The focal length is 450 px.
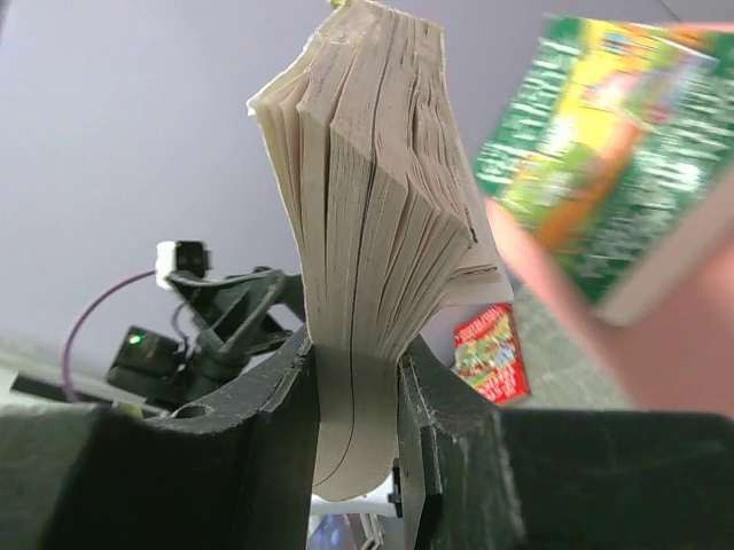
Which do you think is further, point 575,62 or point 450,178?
point 575,62

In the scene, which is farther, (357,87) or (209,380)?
(209,380)

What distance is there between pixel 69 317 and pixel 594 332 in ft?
2.74

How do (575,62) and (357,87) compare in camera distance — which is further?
(575,62)

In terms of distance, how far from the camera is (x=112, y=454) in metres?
0.04

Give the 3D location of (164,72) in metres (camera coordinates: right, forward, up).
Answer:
(-0.287, 0.605, 0.272)

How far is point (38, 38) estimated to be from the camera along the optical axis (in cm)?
56.6

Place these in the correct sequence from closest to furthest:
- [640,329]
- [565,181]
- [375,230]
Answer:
1. [375,230]
2. [640,329]
3. [565,181]

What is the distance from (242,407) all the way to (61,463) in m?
0.05

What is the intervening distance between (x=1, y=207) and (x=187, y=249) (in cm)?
41.5

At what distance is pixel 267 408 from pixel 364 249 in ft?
0.13

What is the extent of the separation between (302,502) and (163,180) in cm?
68.1

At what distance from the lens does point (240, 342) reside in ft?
1.26

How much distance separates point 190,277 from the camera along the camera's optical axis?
16.24 inches

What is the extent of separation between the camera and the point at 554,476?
30mm

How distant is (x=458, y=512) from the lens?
0.159 ft

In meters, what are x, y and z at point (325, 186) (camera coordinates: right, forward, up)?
(-0.011, 0.097, 0.019)

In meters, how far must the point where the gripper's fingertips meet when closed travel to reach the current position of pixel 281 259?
0.64

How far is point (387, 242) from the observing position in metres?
0.10

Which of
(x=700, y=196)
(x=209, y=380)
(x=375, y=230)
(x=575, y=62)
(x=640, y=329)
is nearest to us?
(x=375, y=230)

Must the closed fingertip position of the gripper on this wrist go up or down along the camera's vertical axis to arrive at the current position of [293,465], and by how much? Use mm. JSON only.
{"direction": "down", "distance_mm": 19}

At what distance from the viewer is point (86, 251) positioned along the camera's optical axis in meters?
0.71

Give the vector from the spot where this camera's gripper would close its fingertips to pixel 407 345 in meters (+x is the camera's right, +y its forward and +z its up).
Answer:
(0.013, -0.038, 0.001)

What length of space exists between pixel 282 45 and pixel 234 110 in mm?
113

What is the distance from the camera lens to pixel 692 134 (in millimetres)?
199

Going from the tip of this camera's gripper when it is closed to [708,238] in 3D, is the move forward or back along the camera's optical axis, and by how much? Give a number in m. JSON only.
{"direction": "forward", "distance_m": 0.048}

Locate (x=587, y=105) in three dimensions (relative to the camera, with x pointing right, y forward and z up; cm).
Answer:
(12.7, 26.8, 10.0)
